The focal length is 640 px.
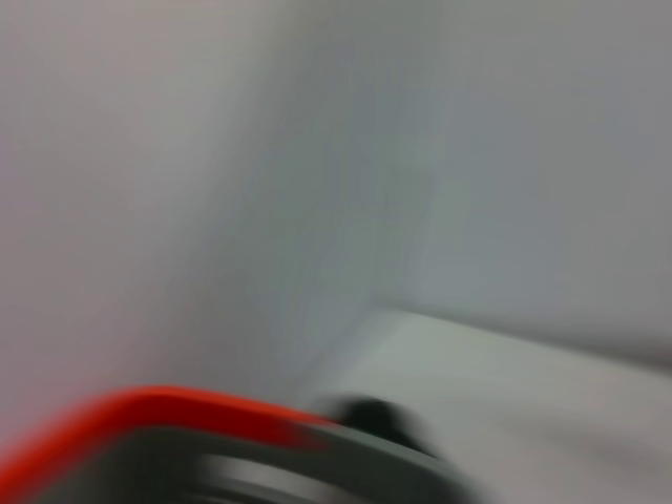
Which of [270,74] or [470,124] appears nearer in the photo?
[270,74]

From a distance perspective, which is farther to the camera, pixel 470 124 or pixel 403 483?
pixel 470 124

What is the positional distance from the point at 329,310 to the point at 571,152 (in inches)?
12.74

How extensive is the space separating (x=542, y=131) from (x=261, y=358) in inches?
15.80

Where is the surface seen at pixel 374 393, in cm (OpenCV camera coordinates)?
(4.9, 15.0, 69.5)

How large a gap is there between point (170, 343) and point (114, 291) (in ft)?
0.26

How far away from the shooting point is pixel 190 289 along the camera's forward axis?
48.4 cm

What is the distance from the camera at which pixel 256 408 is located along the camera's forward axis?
378mm

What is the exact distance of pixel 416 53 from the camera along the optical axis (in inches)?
29.21

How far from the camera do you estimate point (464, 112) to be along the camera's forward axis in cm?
74.7

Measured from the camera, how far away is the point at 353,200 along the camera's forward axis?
70.3 cm

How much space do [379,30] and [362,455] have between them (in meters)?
0.45

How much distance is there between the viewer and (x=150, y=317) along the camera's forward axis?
45.3 cm

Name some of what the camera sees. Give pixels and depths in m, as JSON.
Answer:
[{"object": "orange-red handle", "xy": [158, 403], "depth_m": 0.392}]

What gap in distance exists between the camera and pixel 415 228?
82.4 centimetres

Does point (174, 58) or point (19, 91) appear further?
point (174, 58)

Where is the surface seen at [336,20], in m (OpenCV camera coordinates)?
(0.007, -0.214, 0.584)

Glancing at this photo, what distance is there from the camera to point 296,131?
0.57 metres
